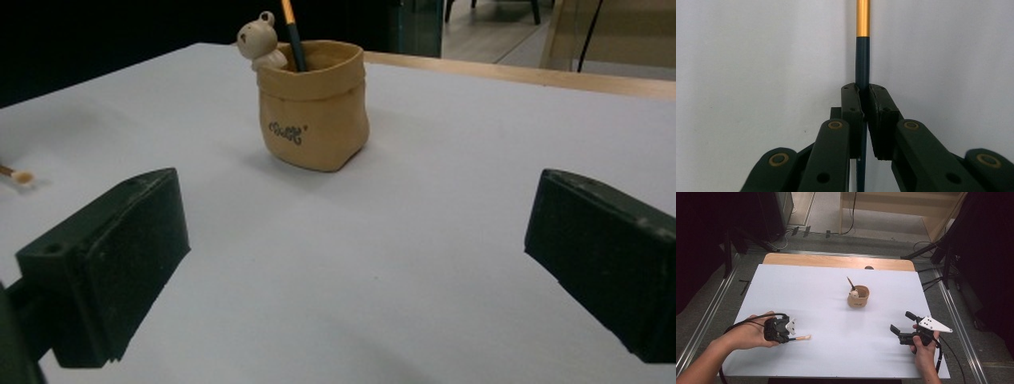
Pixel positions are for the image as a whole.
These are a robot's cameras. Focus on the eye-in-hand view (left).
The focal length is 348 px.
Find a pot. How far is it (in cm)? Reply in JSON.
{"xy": [314, 103], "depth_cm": 22.6}
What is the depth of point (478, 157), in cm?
25.2
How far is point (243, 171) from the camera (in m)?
0.28
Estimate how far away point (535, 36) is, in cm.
257.0
